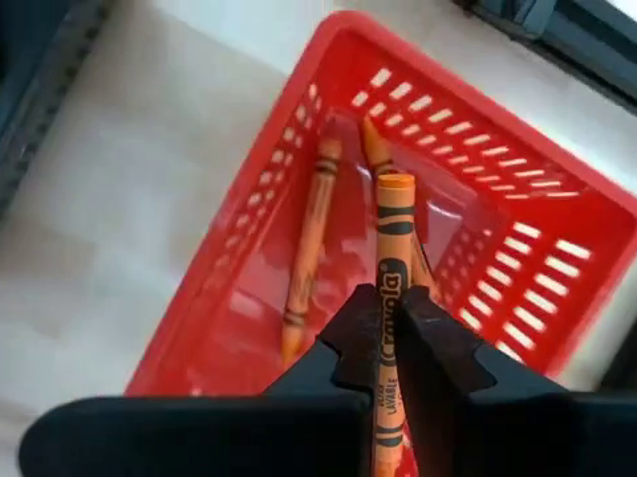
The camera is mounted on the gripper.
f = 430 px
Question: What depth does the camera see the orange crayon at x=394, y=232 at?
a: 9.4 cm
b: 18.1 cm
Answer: a

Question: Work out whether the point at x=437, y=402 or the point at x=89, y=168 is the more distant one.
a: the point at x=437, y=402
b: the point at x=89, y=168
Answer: b

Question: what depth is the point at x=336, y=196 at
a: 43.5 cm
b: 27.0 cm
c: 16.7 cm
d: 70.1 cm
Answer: c

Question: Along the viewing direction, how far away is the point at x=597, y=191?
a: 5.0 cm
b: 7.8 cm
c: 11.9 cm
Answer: c

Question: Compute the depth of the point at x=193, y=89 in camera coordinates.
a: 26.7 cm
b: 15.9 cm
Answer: b

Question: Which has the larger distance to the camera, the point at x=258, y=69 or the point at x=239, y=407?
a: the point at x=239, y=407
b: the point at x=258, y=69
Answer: b

